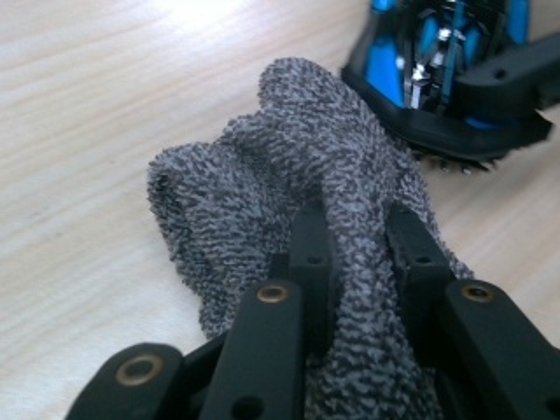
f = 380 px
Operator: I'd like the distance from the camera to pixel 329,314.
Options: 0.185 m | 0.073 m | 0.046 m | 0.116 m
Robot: 0.073 m
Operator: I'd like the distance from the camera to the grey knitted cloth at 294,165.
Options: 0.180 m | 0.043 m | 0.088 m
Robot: 0.088 m
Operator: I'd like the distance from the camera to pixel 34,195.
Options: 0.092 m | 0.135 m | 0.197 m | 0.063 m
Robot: 0.135 m
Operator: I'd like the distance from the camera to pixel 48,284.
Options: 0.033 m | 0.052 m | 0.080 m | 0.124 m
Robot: 0.124 m
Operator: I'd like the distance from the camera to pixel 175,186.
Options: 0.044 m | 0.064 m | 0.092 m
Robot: 0.092 m
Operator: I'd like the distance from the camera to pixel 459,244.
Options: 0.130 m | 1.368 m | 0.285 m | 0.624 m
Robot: 0.130 m
